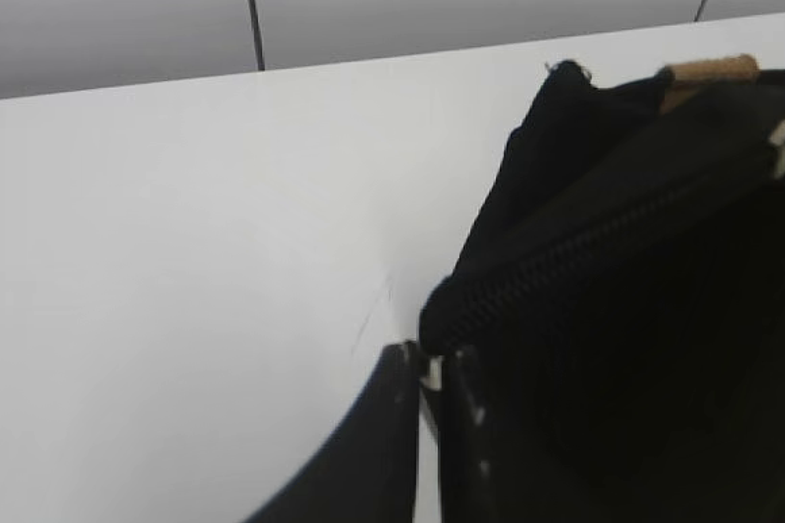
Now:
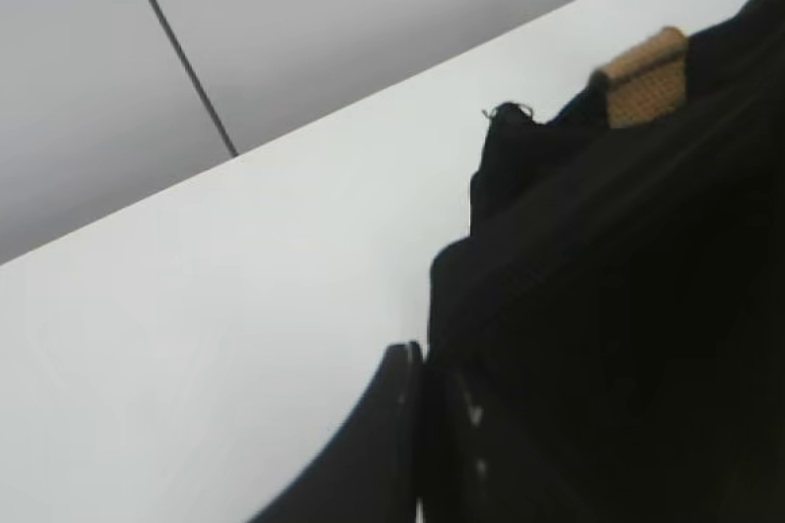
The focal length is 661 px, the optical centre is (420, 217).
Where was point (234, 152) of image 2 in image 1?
[262, 66]
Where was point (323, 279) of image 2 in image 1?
[320, 212]
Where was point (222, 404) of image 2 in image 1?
[185, 300]
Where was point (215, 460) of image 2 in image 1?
[164, 351]
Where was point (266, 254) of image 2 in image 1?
[270, 172]
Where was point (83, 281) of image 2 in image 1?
[77, 140]
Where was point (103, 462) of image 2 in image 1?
[49, 320]
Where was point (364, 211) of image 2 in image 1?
[378, 161]
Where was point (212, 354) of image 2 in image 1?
[189, 250]
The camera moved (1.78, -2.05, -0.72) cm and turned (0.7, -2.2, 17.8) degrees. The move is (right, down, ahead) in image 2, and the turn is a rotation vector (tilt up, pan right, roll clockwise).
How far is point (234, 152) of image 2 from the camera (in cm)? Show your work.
Match in image 1: (262, 66)
Lens distortion: small
With the camera's turn undone = (262, 66) rotated by (-0.7, 2.2, -17.8) degrees = (252, 127)
Disparity in y = 127 - 152 = -25 px
Pixels from centre = 127 - 217 = -90 px
Depth = (focal length * move down - pixels from centre * move ahead) / disparity = (661 * (-2.05) - (-90) * (-0.72)) / (-25) = (-1355.05 - 64.8) / (-25) = -1419.85 / (-25) = 56.8 cm
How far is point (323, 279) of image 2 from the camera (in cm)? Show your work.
Match in image 1: (320, 212)
Lens distortion: small
With the camera's turn undone = (320, 212) rotated by (-0.7, 2.2, -17.8) degrees = (350, 247)
Disparity in y = 247 - 279 = -32 px
Pixels from centre = 247 - 217 = 30 px
Depth = (focal length * move down - pixels from centre * move ahead) / disparity = (661 * (-2.05) - 30 * (-0.72)) / (-32) = (-1355.05 - (-21.6)) / (-32) = -1333.45 / (-32) = 41.7 cm
